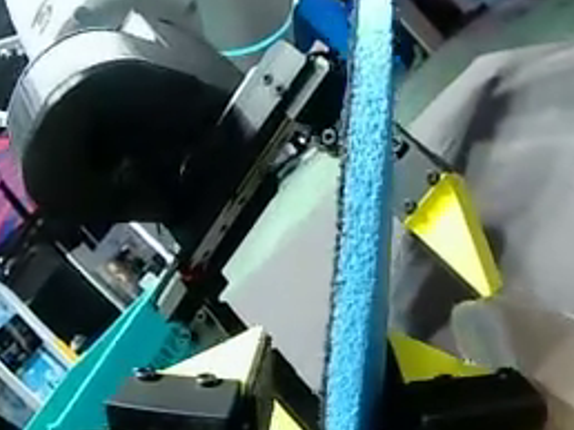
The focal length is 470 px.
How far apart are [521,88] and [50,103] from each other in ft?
1.741

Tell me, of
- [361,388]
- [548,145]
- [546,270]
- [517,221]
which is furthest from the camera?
[548,145]

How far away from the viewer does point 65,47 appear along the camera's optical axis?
140 millimetres

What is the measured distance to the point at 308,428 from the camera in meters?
0.168

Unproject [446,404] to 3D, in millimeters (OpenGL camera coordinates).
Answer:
(27, -34, -76)

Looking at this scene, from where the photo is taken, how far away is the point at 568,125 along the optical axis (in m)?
0.352

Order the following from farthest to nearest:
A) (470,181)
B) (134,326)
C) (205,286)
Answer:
(134,326)
(470,181)
(205,286)

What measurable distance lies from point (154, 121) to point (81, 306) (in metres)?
6.985

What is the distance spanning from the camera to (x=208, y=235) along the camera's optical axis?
191mm

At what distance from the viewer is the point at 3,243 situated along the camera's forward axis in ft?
19.295

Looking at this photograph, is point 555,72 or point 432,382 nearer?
point 432,382

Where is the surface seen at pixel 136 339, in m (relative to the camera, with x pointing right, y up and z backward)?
(-0.175, -0.146, -0.515)

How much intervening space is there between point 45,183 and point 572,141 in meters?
0.367

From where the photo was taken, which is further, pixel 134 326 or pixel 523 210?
pixel 134 326

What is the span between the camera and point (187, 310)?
19.8 cm

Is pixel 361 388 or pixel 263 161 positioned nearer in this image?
pixel 361 388

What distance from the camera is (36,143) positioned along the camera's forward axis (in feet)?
0.447

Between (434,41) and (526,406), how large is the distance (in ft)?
19.151

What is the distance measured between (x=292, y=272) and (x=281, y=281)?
0.087ft

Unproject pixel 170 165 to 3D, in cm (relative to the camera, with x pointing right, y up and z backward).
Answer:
(-4.7, 1.9, -18.3)

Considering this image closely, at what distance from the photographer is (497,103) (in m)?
0.536

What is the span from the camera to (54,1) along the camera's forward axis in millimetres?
228

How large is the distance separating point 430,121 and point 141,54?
2.171 ft
